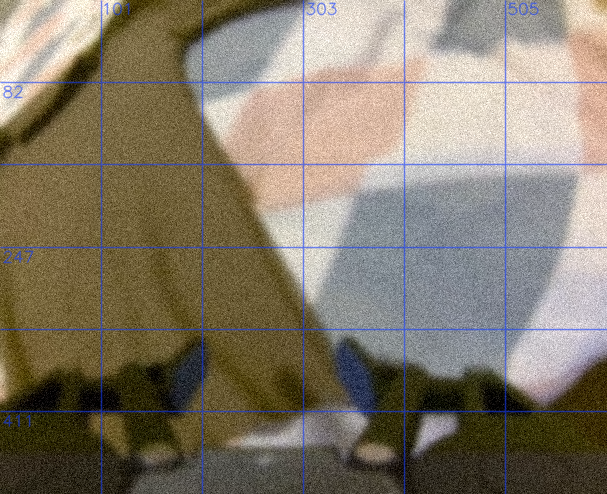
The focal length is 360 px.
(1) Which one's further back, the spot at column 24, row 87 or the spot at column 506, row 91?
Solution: spot at column 24, row 87
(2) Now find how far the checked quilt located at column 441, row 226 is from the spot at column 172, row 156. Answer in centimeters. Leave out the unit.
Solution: 19.9
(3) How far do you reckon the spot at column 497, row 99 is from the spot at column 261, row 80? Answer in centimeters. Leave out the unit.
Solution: 16.9
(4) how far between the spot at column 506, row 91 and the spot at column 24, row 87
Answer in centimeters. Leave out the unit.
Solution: 75.6
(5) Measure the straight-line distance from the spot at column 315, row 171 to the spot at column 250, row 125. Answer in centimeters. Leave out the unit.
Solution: 6.5
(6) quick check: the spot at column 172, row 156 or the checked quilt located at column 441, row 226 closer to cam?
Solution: checked quilt located at column 441, row 226
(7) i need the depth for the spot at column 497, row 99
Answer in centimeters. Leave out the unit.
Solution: 19.4
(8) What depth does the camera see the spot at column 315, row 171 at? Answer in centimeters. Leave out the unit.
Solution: 22.5
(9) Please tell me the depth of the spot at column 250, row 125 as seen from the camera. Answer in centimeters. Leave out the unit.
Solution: 25.1
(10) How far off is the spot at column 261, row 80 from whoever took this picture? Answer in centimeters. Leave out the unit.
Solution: 25.7
